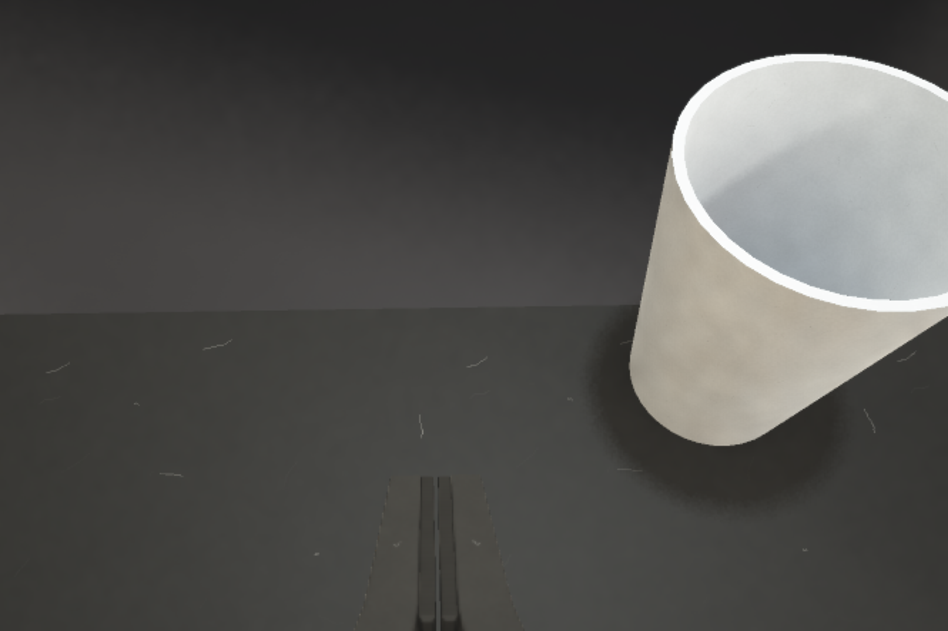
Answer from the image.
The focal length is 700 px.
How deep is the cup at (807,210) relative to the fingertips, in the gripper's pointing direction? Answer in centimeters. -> I'd say 14 centimeters.
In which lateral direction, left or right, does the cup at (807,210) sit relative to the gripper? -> Looks like right.
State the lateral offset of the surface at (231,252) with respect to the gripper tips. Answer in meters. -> 0.09 meters to the left to line up with the surface at (231,252).
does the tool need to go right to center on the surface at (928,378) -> Yes.
